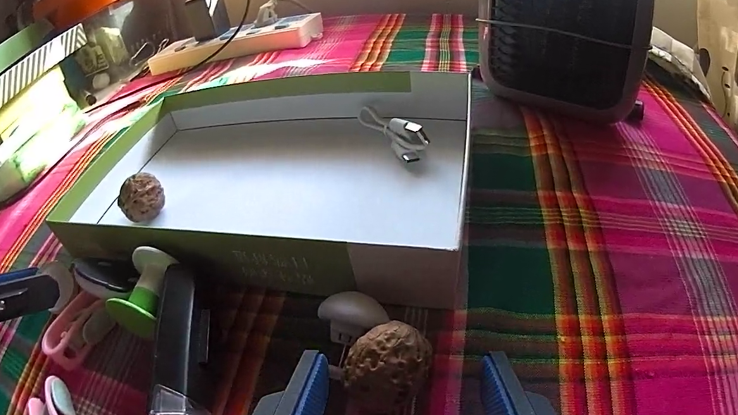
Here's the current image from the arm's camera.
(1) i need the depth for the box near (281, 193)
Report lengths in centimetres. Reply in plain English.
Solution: By my estimate, the box near (281, 193) is 20.7 centimetres from the camera.
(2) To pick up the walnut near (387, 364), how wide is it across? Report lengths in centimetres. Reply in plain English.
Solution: The true width of the walnut near (387, 364) is 2.9 centimetres.
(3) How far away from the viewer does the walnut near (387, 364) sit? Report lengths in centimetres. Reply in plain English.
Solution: In camera coordinates, the walnut near (387, 364) has a depth of 11.1 centimetres.
